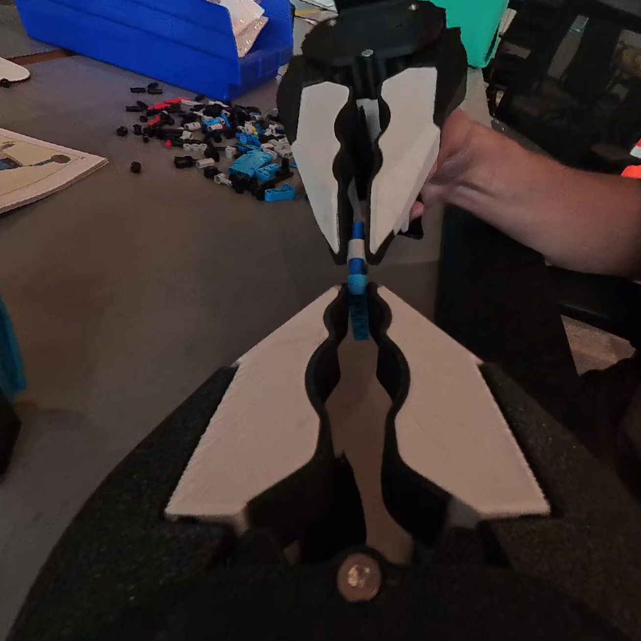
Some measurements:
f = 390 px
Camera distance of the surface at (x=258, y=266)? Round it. The range from the camera to the surface at (x=258, y=266) is 30 centimeters.
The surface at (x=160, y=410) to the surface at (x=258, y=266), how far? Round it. Straight-line distance, the surface at (x=160, y=410) to the surface at (x=258, y=266): 13 centimeters.
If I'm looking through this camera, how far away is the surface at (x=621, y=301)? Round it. Seen from the camera, the surface at (x=621, y=301) lies at a depth of 35 centimeters.
